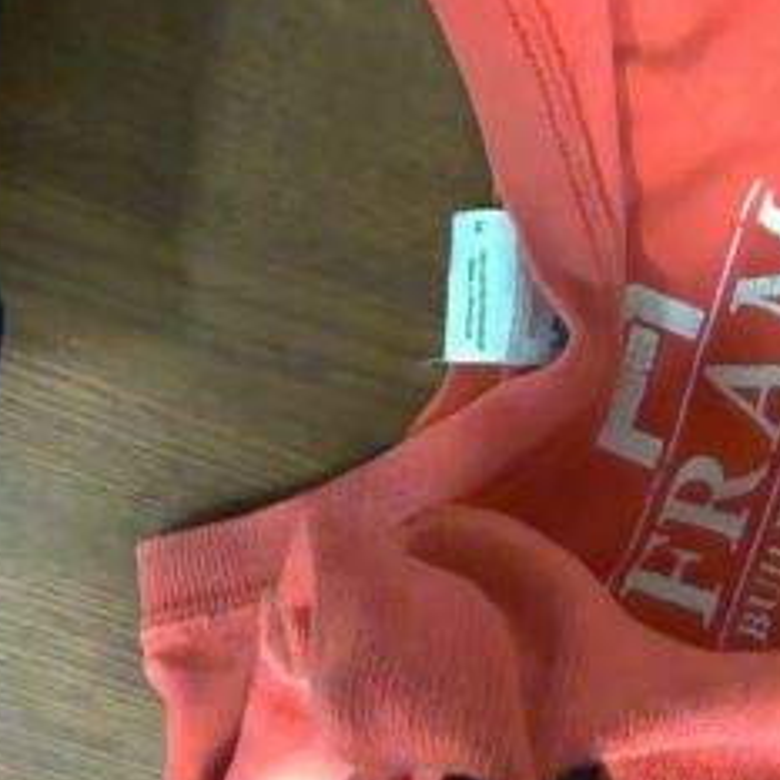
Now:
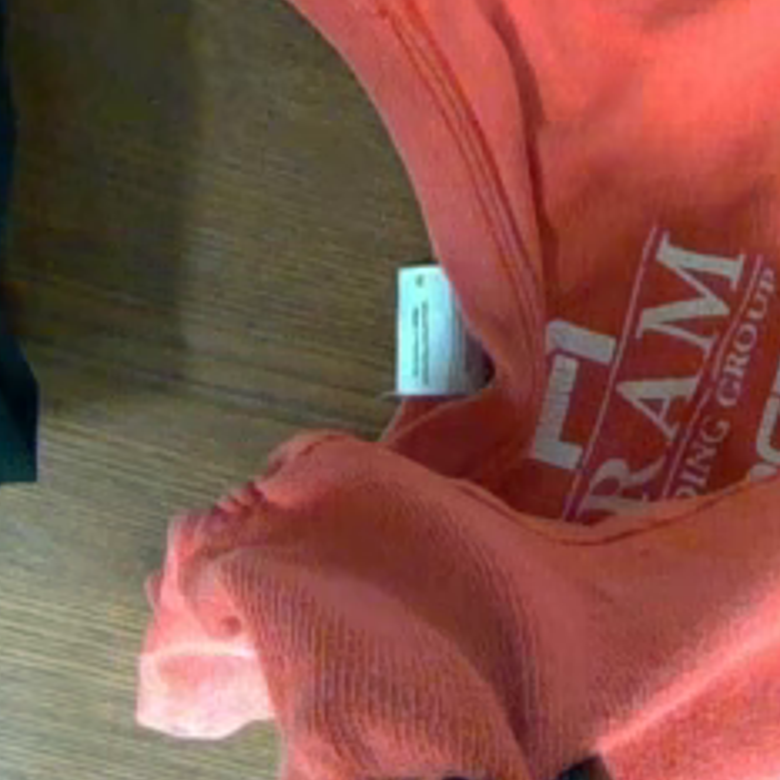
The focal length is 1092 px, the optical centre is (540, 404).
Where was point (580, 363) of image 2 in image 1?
[662, 337]
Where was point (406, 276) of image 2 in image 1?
[463, 219]
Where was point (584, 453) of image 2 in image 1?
[665, 447]
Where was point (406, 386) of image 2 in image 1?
[457, 351]
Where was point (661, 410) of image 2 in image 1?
[758, 401]
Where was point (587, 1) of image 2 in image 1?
out of view
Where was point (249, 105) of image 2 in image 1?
out of view
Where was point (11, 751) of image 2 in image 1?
out of view
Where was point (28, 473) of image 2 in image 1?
out of view
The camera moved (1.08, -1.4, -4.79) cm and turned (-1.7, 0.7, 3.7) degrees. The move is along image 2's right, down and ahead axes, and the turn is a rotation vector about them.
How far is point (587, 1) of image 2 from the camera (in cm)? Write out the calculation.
Same point in image 1: out of view, so can't triangulate
Depth by eye ≈ 28.4 cm
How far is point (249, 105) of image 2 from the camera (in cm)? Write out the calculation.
Same point in image 1: out of view, so can't triangulate
Depth by eye ≈ 27.8 cm
